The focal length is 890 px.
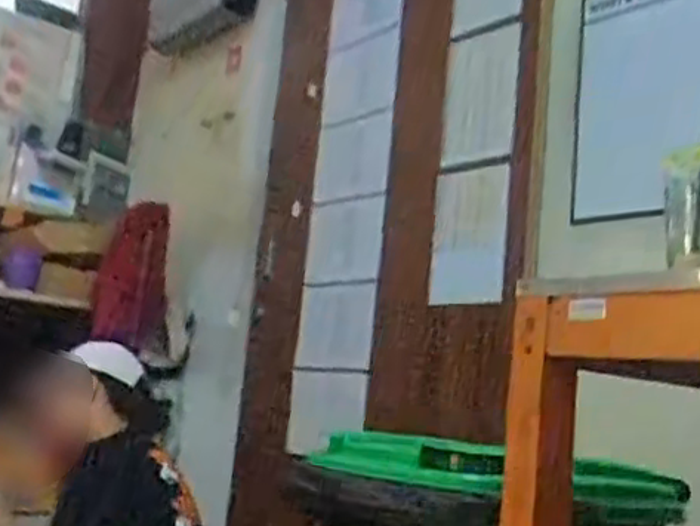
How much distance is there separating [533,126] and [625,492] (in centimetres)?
77.7

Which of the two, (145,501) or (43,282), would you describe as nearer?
(145,501)

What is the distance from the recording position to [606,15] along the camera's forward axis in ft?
5.011

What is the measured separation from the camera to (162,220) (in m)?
2.901

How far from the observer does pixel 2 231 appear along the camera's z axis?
2.731 meters

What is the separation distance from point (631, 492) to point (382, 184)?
3.287 feet

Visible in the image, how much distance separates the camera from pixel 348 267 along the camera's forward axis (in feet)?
6.820

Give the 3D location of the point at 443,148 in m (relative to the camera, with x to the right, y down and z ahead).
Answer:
(0.210, -0.256, 1.998)

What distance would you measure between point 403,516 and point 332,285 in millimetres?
1108

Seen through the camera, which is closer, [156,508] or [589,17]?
[589,17]

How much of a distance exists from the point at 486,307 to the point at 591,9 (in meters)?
0.703

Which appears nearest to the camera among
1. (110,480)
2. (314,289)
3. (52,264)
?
(110,480)

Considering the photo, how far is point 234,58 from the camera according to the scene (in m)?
2.604

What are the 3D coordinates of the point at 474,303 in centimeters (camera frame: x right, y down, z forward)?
(27.0, 8.7, 192.5)

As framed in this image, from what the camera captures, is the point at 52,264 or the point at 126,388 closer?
the point at 126,388

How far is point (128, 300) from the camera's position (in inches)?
114.45

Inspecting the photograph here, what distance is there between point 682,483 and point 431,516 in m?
0.363

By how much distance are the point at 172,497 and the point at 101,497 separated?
0.148 metres

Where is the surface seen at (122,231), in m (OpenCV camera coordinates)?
(-0.726, -0.099, 2.856)

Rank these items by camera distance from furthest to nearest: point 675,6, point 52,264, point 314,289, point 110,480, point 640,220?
point 52,264
point 314,289
point 110,480
point 640,220
point 675,6

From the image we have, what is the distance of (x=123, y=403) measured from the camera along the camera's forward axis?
208.0cm

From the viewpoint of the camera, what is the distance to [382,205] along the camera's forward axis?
188.9 cm

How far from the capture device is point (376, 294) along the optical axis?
2.077 m
